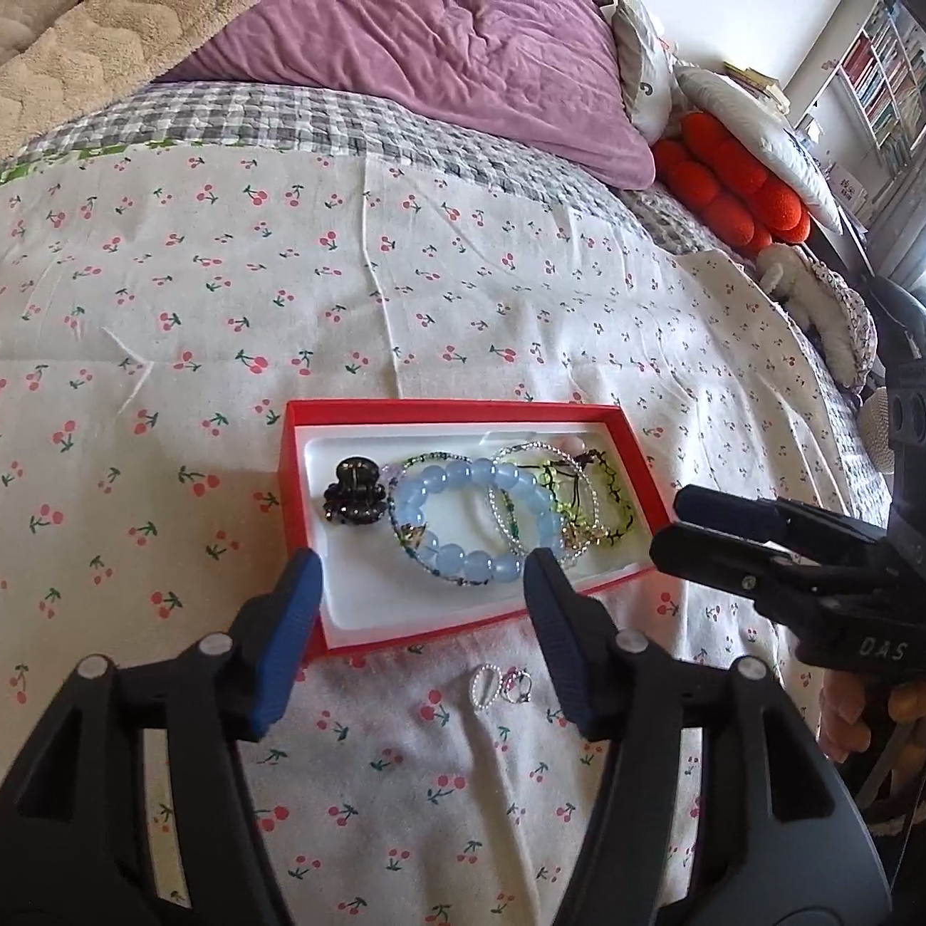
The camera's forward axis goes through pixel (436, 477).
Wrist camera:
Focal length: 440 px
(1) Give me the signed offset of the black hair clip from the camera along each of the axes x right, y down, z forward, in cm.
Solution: (-2.2, 1.8, 15.4)
